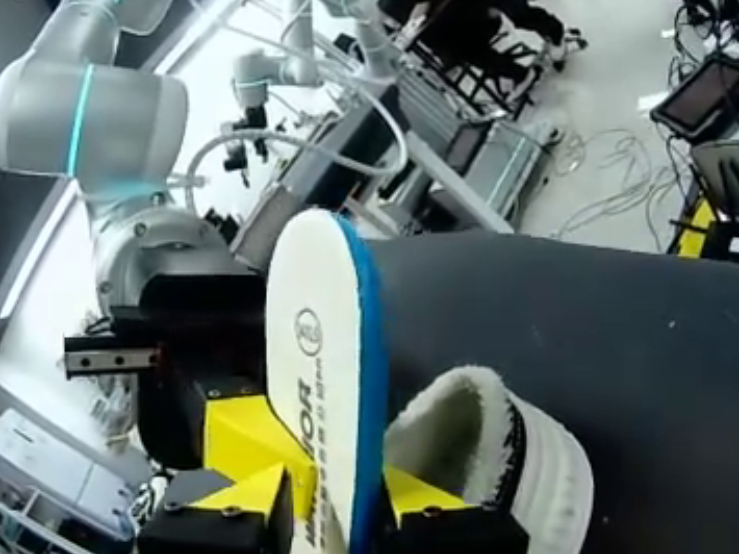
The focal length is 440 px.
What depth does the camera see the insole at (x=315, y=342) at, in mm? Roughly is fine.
113 mm
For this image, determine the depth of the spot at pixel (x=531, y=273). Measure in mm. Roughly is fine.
230 mm
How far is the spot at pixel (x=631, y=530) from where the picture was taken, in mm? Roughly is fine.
105 mm
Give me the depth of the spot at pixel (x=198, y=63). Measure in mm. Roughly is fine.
4045 mm
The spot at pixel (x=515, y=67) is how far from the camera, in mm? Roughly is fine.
2309 mm
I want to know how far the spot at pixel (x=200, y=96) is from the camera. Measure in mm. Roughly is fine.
4088 mm
